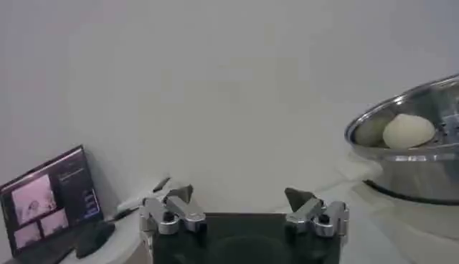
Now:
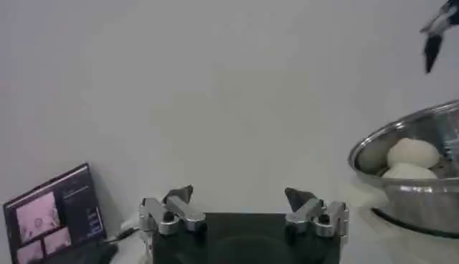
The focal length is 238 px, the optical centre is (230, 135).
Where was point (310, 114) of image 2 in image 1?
[306, 93]
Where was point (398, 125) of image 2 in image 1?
[396, 101]
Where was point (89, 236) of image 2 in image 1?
[86, 217]
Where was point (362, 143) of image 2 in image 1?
[359, 119]
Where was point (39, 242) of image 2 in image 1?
[36, 224]
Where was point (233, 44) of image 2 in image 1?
[228, 21]
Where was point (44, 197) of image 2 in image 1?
[40, 180]
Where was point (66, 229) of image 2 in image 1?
[63, 211]
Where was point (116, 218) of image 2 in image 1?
[112, 199]
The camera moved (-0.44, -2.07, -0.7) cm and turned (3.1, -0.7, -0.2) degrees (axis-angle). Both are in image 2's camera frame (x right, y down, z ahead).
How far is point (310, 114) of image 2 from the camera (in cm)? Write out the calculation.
Same point in image 1: (306, 93)
Lens distortion: small
Without the rotation = (306, 93) rotated by (-3.1, 0.7, 0.2) degrees = (309, 106)
Parallax in y = 106 − 114 = -8 px, too small to triangulate
Estimated depth ≈ 68.0 cm
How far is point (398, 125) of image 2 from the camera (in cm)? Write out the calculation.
Same point in image 1: (396, 101)
Lens distortion: small
Without the rotation = (396, 101) rotated by (-3.1, 0.7, 0.2) degrees = (399, 114)
Parallax in y = 114 − 125 = -11 px
Pixels from centre = 114 − 135 = -21 px
Depth = (focal length × move down − pixels from centre × move ahead) ÷ parallax = (238 × (-2.07) − (-21) × (-0.7)) ÷ (-11) = (-492.66 − 14.7) ÷ (-11) = -507.36 ÷ (-11) = 46.1 cm
